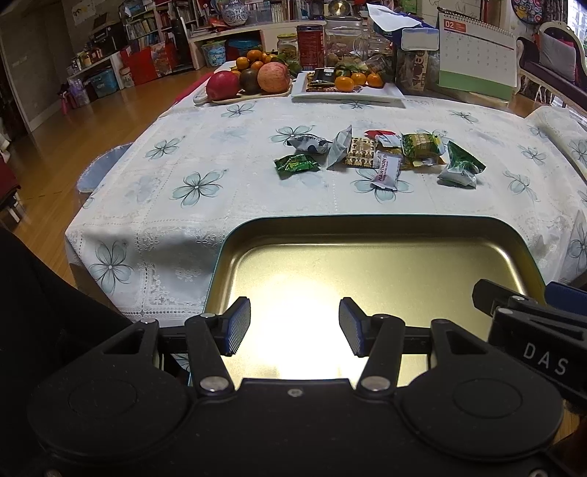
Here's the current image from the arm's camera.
What depth does the camera see the red can located at (311, 43) at? around 24.8 in
Quick one: the shallow golden metal tin located at (367, 224) nearer the lens than point (232, 99)? yes
Give me the direct distance from the white hawthorn bar located at (385, 171) to the desk calendar located at (477, 54). around 21.0 in
